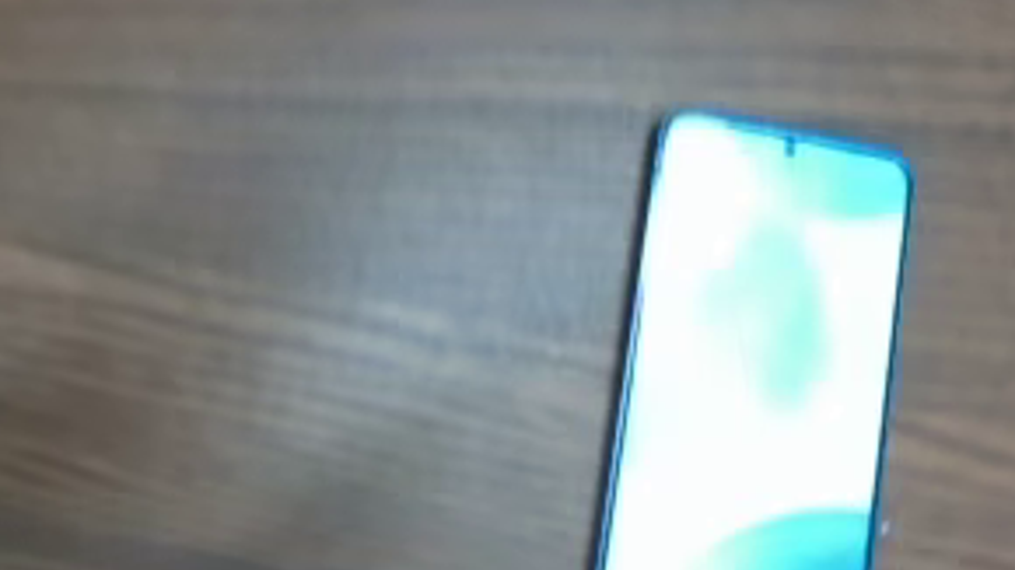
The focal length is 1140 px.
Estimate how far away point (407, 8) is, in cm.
32.4
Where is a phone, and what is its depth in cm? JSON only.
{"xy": [768, 285], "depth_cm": 31.7}
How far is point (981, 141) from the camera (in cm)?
33.7
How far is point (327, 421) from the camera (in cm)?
30.7
